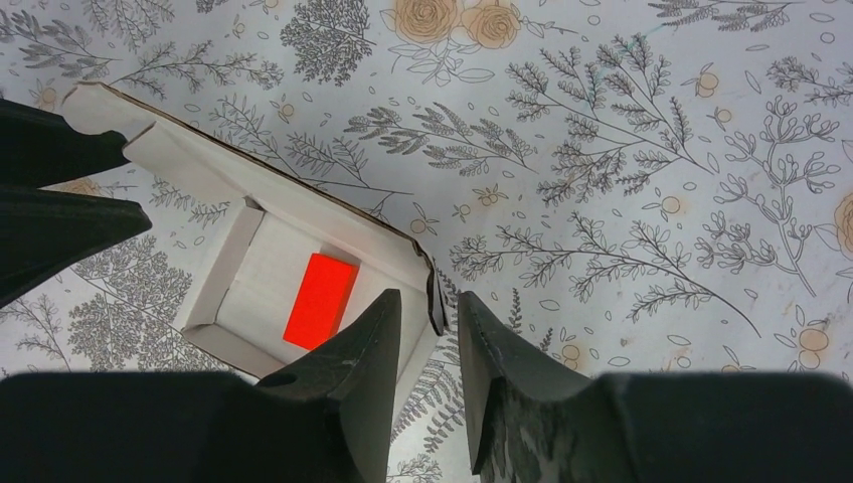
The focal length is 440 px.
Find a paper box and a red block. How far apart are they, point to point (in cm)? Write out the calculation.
Paper box: at (280, 223), depth: about 25.7 cm
Red block: at (330, 274), depth: about 23.5 cm
Difference in the image plane: about 4.5 cm
Depth difference = 25.7 - 23.5 = 2.2 cm
Distance = sqrt(difference in the image plane^2 + depth difference^2) = sqrt(4.5^2 + 2.2^2) = 5.0 cm
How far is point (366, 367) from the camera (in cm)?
8.0
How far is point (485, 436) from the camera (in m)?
0.07
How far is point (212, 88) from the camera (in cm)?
27.0
